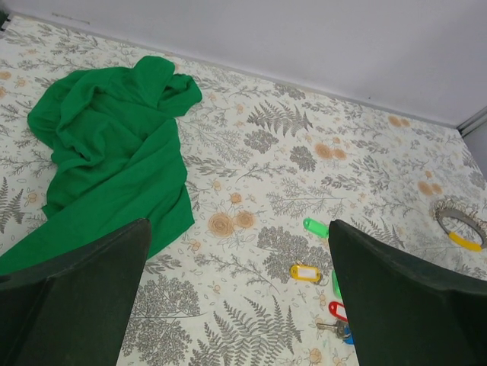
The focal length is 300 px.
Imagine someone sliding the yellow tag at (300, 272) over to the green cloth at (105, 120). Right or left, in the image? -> left
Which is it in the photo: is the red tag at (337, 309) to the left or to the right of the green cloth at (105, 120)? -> right
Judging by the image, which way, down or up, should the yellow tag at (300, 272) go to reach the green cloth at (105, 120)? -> up
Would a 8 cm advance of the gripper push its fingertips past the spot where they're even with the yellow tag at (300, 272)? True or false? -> false
